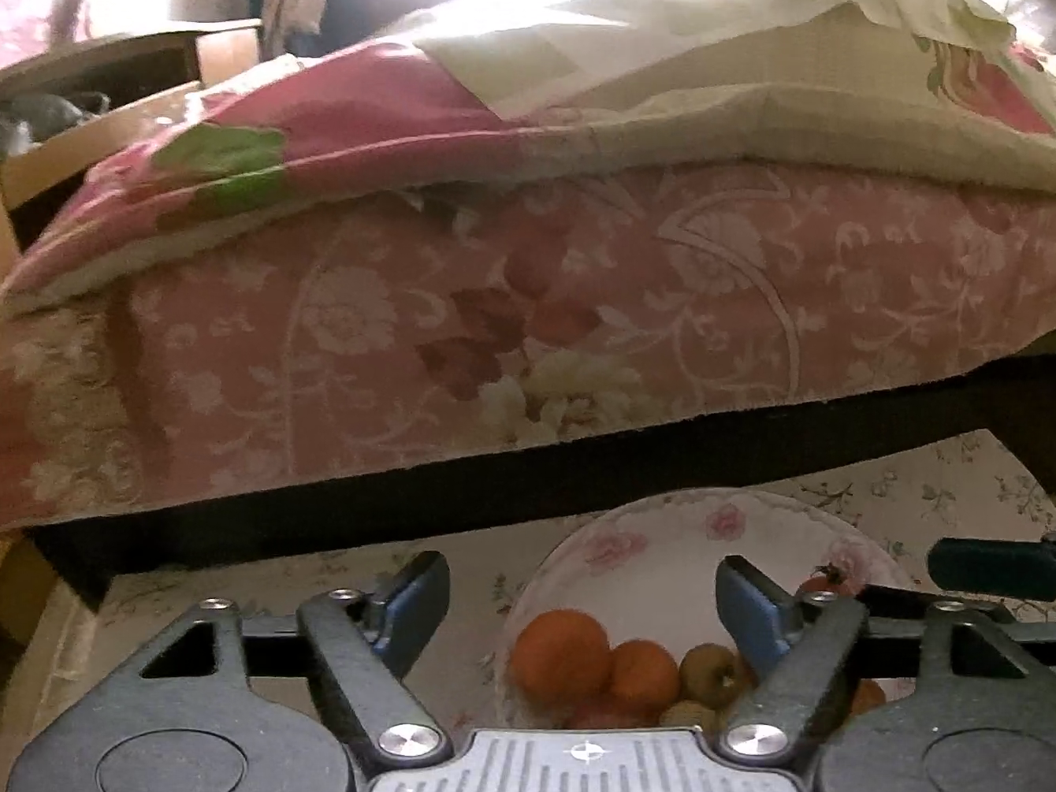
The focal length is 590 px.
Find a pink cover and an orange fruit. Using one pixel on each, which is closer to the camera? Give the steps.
Pink cover: pixel (388, 329), depth ~ 24.0 cm
Orange fruit: pixel (559, 656), depth ~ 20.0 cm
Depths: 20.0 < 24.0
Closer: orange fruit
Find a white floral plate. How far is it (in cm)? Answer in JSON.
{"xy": [642, 564], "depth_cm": 26.6}
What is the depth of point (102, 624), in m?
0.236
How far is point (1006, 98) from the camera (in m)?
0.444
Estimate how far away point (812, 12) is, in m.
0.254
